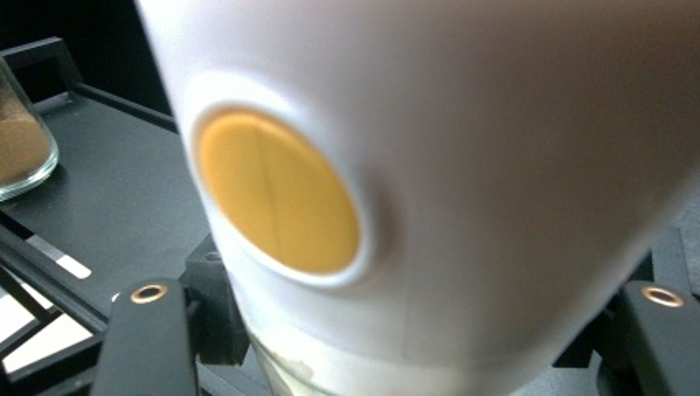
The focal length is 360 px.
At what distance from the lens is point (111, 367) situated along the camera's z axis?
55mm

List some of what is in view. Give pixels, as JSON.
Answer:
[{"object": "jar", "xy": [463, 165]}]

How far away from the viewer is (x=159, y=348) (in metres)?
0.06

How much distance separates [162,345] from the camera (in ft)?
0.19

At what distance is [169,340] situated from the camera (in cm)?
6.0
